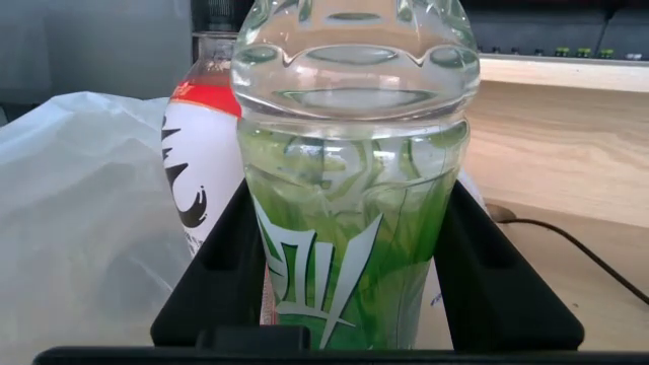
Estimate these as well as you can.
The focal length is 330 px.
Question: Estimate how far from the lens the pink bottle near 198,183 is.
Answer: Looks like 4.8 in.

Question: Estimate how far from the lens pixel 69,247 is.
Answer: Looks like 7.3 in.

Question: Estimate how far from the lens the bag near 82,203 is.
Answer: Looks like 7.3 in.

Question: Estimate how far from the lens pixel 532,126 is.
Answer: Looks like 14.6 in.

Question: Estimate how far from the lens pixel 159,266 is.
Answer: Looks like 8.9 in.

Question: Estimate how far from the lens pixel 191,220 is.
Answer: Looks like 5.1 in.

